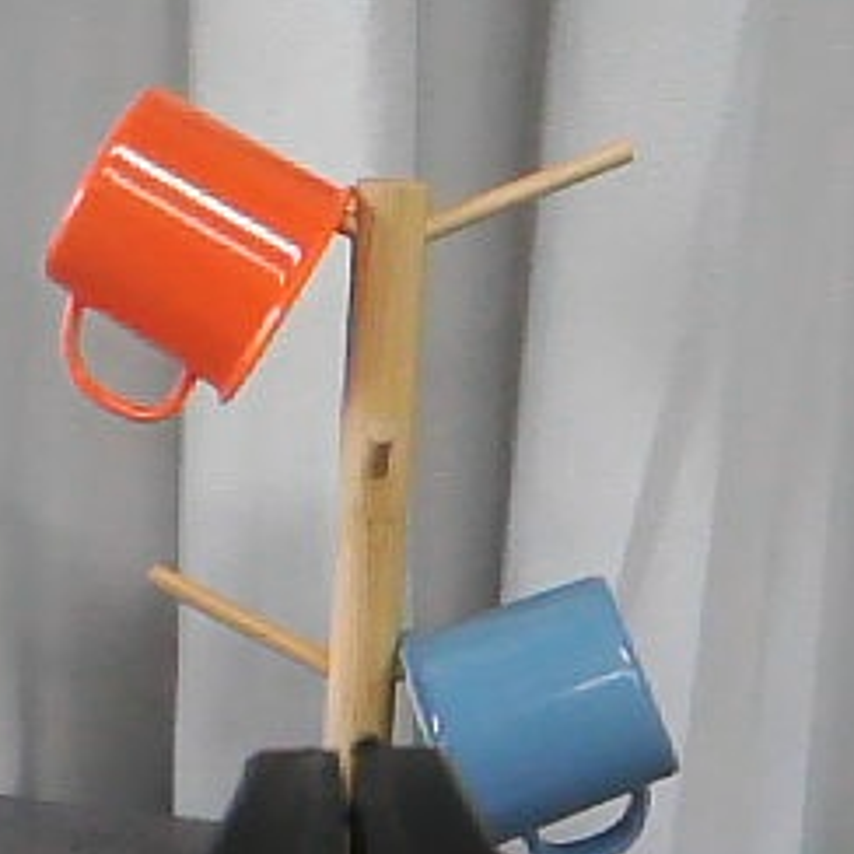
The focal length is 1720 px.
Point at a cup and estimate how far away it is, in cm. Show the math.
Location: (190, 236)
Endpoints: (71, 204), (275, 326)
Apparent size = √((275 − 71)² + (326 − 204)²) = 238 px
Real size ≈ 6.8 cm
Depth = focal length × real size / apparent size = 1720 × 6.8 / 238 = 49.1 cm
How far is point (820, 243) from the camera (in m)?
0.62
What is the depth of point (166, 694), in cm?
75.4
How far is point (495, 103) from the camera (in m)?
0.66
